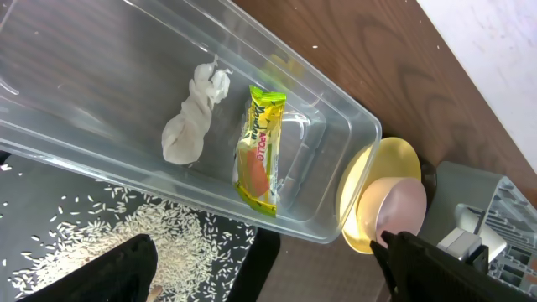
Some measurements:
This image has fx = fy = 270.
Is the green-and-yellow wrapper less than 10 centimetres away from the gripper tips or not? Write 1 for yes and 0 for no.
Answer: 0
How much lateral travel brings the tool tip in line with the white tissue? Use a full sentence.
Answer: I need to move sideways to line up with the white tissue, and the move is 7.1 centimetres left.
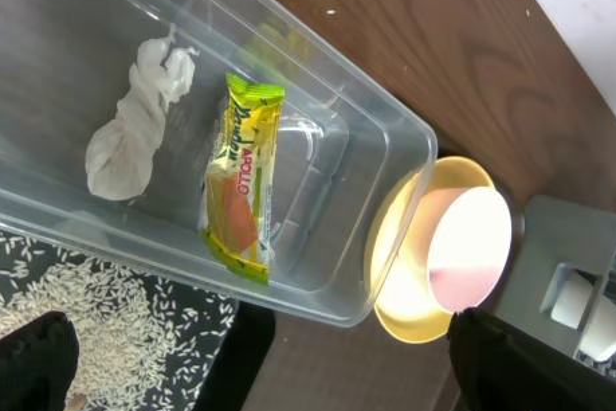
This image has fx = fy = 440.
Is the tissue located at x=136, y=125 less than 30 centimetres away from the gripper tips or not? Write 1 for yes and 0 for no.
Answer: 1
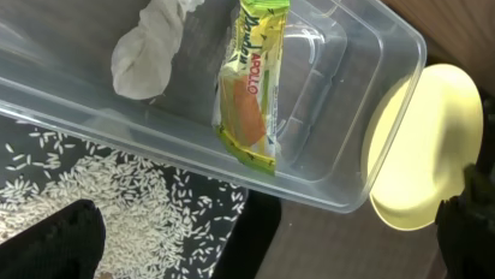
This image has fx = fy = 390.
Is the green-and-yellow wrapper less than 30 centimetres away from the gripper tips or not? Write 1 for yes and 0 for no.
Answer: 1
